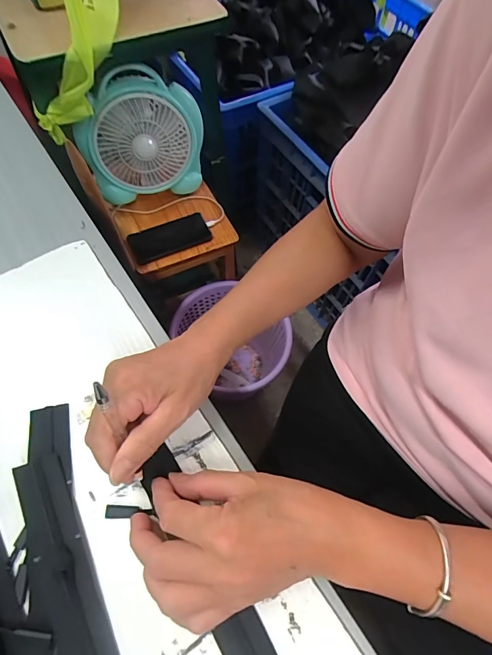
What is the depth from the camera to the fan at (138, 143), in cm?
77.9
